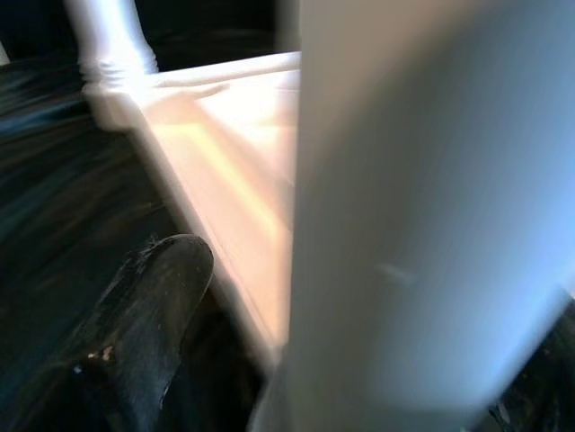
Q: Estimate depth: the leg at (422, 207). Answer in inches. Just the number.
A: 2.0
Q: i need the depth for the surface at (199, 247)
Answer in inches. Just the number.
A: 3.7
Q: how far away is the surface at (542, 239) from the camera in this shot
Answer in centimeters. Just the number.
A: 6.1
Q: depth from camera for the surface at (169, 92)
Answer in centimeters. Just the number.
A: 30.9
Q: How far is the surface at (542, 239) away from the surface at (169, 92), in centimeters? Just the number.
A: 30.6
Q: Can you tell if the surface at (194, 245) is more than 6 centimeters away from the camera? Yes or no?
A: Yes
